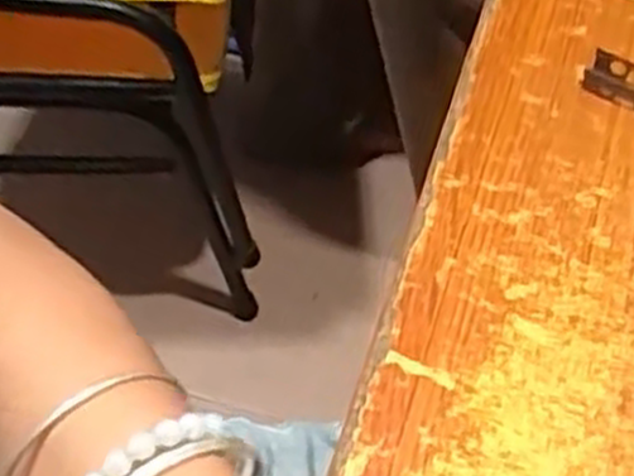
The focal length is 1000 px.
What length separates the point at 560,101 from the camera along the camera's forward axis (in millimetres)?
454

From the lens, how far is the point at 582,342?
1.225 ft

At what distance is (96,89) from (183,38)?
0.090 meters

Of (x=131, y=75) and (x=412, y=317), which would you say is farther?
(x=131, y=75)

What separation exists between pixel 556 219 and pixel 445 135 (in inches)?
2.49

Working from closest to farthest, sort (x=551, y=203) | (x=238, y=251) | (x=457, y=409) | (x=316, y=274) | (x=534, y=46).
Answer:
(x=457, y=409) → (x=551, y=203) → (x=534, y=46) → (x=238, y=251) → (x=316, y=274)

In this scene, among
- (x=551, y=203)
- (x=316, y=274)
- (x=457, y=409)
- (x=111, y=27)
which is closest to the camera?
(x=457, y=409)

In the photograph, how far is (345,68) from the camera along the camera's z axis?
3.559 feet

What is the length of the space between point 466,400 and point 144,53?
0.523 metres

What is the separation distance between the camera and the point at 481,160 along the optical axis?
430 mm

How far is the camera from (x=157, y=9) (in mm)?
782

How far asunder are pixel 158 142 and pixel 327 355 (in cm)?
34.5

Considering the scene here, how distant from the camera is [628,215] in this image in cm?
41.4

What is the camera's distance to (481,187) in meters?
0.419

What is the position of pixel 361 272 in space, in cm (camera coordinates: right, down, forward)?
(5.0, 3.8, 109.9)

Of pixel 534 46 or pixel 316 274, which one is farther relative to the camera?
pixel 316 274

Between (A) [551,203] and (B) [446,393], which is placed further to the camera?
(A) [551,203]

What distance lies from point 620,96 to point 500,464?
0.201 meters

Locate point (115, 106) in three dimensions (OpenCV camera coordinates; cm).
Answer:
(-16.1, -10.6, 85.0)

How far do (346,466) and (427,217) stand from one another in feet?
0.375

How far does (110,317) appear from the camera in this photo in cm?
32.0

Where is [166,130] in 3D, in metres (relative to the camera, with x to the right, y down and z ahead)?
(-0.123, -0.089, 0.865)

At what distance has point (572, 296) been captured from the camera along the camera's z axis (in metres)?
0.387
